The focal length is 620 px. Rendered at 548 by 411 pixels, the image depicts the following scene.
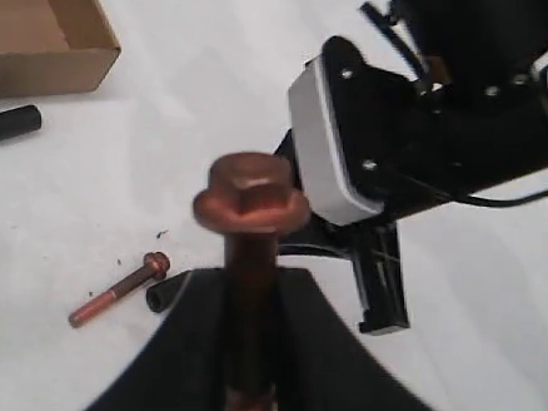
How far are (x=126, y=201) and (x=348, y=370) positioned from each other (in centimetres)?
36.4

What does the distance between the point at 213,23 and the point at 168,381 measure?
54.2cm

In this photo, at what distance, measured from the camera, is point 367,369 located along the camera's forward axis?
84 millimetres

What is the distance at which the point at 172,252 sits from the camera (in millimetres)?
432

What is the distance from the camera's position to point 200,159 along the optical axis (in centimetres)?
48.8

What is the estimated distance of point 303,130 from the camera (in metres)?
0.285

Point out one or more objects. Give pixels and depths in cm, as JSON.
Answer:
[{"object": "copper bolt", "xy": [248, 234], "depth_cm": 10.0}]

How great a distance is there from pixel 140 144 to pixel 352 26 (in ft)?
1.252

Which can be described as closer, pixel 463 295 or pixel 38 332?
pixel 38 332

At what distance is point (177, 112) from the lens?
1.631 ft

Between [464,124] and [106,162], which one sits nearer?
[464,124]

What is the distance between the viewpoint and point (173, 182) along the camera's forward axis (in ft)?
1.511

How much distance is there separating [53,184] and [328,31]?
1.339ft

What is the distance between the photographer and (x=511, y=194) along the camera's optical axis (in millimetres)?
756

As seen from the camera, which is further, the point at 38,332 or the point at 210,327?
the point at 38,332

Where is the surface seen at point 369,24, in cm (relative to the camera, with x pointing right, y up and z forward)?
(12.0, 22.7, 76.6)

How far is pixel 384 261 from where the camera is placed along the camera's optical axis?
11.69 inches

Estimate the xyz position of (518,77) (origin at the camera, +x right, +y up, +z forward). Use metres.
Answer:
(0.099, 0.052, 0.254)
